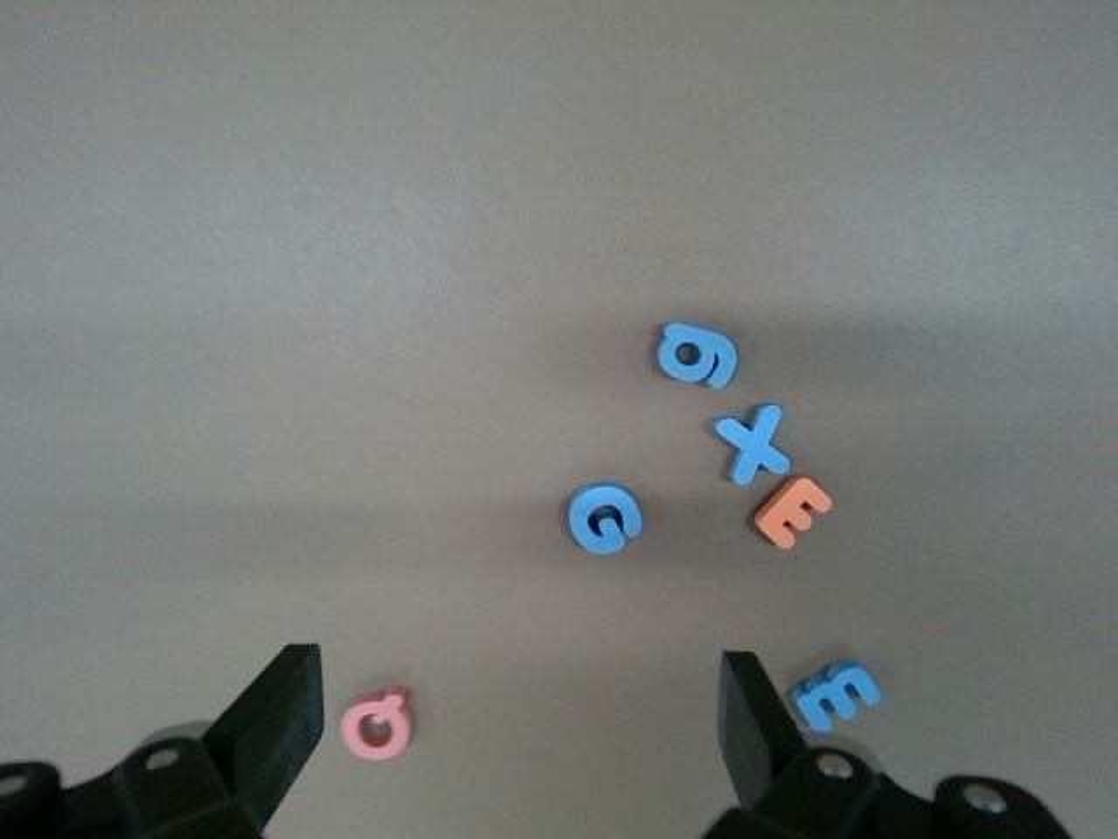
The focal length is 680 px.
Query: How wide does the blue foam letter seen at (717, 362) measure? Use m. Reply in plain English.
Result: The physical width of the blue foam letter seen at (717, 362) comes out to 0.023 m.
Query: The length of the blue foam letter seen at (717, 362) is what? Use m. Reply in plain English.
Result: Based on the photo, the length of the blue foam letter seen at (717, 362) is estimated at 0.034 m.
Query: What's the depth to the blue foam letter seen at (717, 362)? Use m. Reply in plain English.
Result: The photo places the blue foam letter seen at (717, 362) at a depth of 0.298 m.
